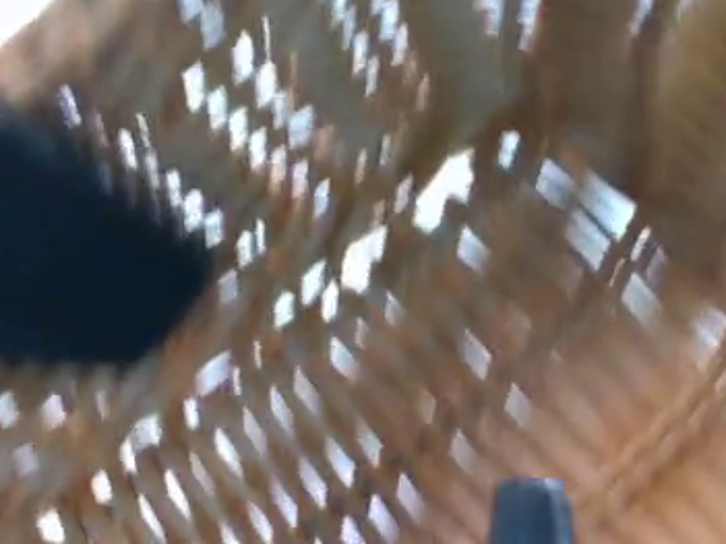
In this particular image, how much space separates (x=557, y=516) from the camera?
107 millimetres

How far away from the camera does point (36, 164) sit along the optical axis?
181 mm

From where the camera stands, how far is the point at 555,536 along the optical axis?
0.105m

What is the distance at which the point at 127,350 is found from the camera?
216 mm

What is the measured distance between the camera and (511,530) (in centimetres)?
10.5

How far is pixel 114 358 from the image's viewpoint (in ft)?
0.702

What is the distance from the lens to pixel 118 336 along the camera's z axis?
0.210 meters
